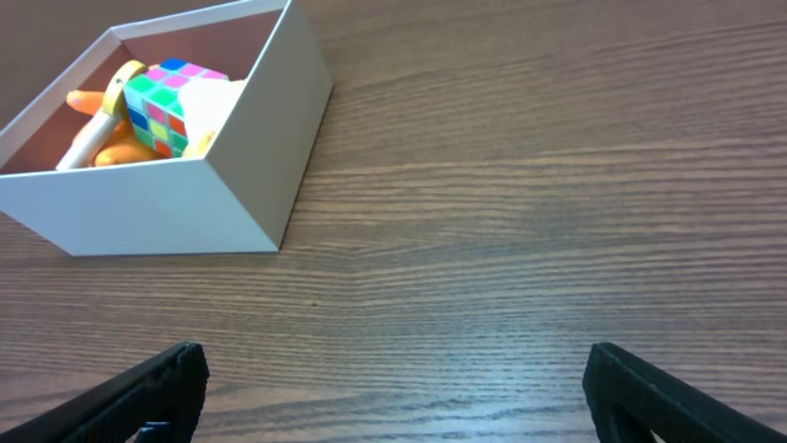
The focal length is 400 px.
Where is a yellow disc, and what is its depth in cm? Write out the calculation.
Pixel: (113, 105)
Opposite edges: (107, 113), (135, 60)
Apparent size = √((135 − 107)² + (113 − 60)²) = 60 px
Physical size ≈ 4.5 cm
Distance = focal length × physical size ÷ apparent size = 400 × 4.5 ÷ 60 = 30.0 cm
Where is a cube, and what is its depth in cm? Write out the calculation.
Pixel: (151, 87)
Opposite edges: (140, 140), (188, 62)
Apparent size = √((188 − 140)² + (140 − 62)²) = 92 px
Physical size ≈ 7.2 cm
Distance = focal length × physical size ÷ apparent size = 400 × 7.2 ÷ 92 = 31.3 cm
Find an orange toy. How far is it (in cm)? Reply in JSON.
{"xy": [124, 149], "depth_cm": 30.2}
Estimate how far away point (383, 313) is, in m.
0.229
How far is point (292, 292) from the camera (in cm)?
25.2
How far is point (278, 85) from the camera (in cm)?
27.7
